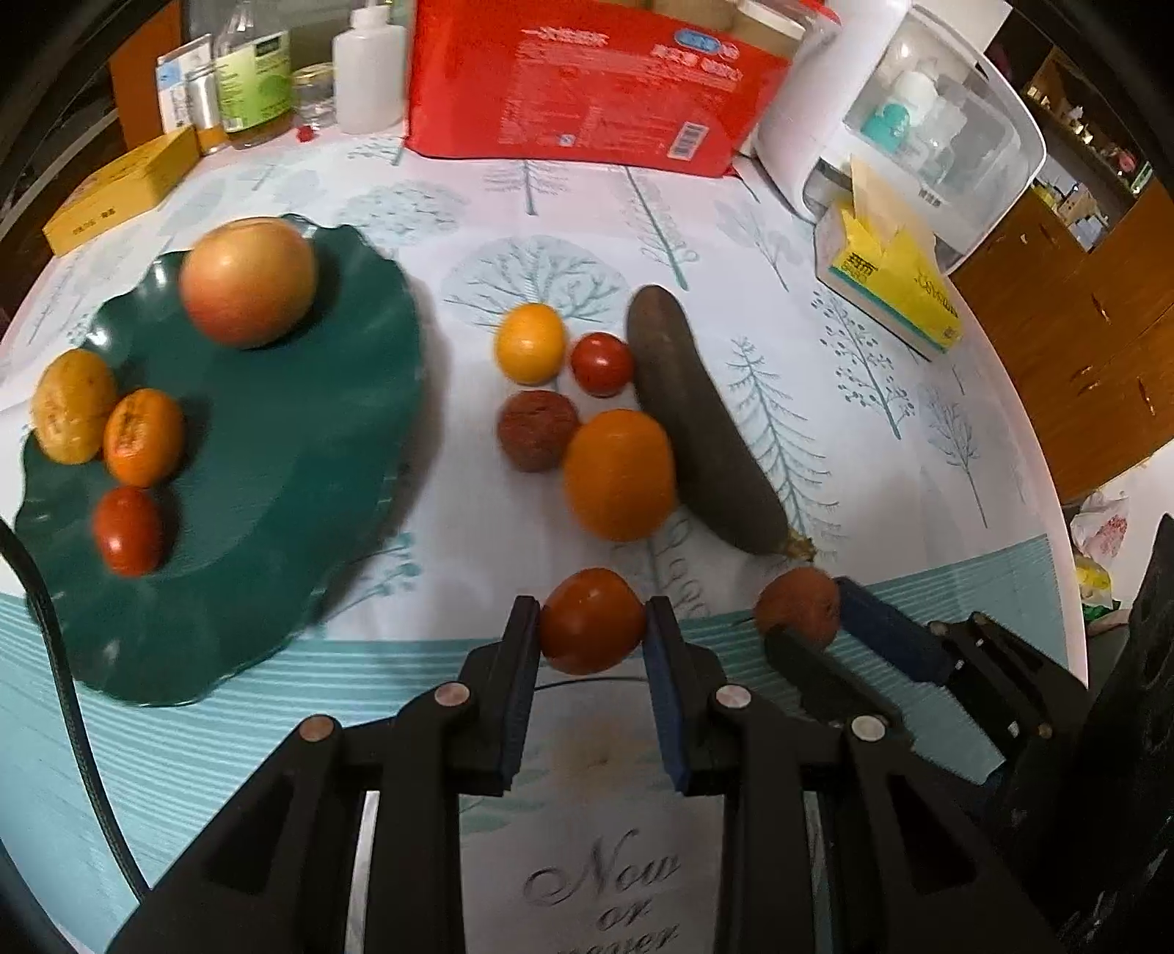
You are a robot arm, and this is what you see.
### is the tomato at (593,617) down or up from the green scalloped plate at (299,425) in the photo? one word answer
Down

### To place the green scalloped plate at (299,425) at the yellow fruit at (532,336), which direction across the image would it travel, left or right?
Right

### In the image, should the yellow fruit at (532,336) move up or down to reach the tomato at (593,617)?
Down

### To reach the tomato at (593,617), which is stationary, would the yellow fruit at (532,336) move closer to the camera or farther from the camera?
Closer

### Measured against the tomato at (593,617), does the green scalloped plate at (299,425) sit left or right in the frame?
Left

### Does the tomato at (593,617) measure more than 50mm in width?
No

